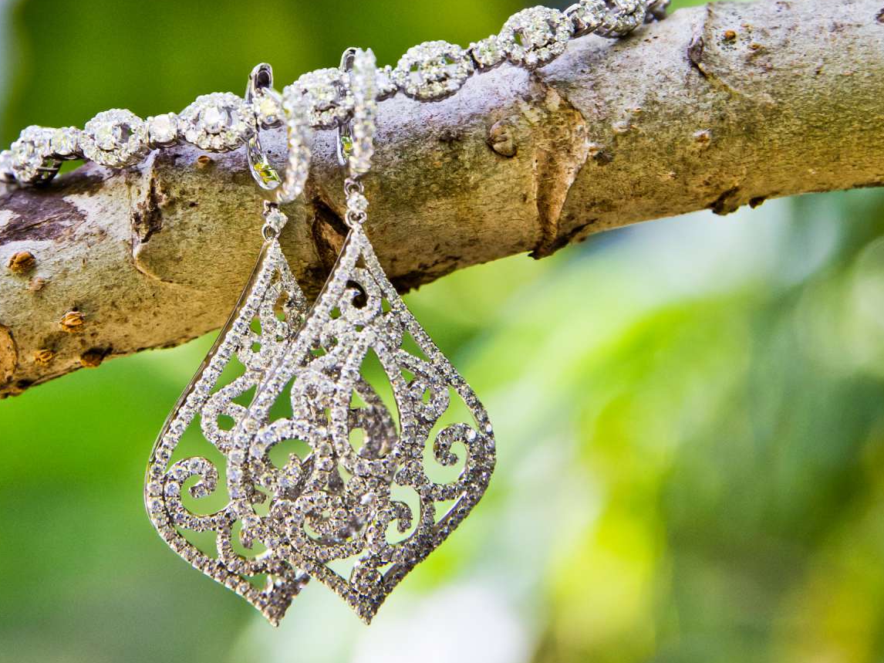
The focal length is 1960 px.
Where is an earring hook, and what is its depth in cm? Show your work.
Position in the image: (294, 129)
Edge pixels: (268, 62), (285, 203)
Size in pixels = √((285 - 268)² + (203 - 62)²) = 142 px
Real size ≈ 1.3 cm
Depth = focal length · real size / size in pixels = 1960 · 1.3 / 142 = 17.9 cm
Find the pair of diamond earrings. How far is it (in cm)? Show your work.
Position in the image: (318, 404)
Edge pixels: (274, 621), (352, 49)
Size in pixels = √((352 - 274)² + (621 - 49)²) = 577 px
Real size ≈ 5.5 cm
Depth = focal length · real size / size in pixels = 1960 · 5.5 / 577 = 18.7 cm
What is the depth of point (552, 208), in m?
0.174
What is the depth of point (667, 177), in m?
0.175
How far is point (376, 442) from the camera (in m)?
0.186
